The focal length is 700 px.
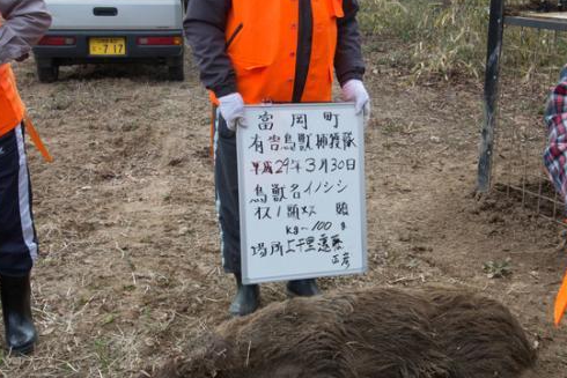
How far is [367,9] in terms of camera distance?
11.2 m

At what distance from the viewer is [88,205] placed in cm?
511

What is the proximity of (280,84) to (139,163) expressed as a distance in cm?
323

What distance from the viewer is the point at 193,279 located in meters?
3.94

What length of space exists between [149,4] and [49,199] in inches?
153

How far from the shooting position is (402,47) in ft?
32.7

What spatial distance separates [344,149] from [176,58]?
6.09 meters

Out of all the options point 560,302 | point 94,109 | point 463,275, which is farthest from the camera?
point 94,109

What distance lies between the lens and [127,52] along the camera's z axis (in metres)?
8.54

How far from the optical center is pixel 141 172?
19.0ft

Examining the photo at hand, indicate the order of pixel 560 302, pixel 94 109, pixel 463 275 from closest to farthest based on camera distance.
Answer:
pixel 560 302
pixel 463 275
pixel 94 109

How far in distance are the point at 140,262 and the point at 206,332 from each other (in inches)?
50.5

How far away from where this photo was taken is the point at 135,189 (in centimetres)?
544

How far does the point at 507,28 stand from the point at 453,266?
4.05m

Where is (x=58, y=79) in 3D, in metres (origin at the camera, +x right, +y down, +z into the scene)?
(-2.91, -1.43, 9.15)

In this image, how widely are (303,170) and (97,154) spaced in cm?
362

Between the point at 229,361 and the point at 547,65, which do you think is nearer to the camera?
the point at 229,361

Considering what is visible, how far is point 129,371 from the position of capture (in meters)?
3.12

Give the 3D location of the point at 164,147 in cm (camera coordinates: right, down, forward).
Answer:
(-108, -38, 642)

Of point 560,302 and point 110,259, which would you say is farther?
point 110,259

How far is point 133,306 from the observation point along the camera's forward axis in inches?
144

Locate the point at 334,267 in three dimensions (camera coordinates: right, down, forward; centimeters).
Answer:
(24, 36, 320)

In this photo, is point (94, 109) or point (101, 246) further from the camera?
point (94, 109)
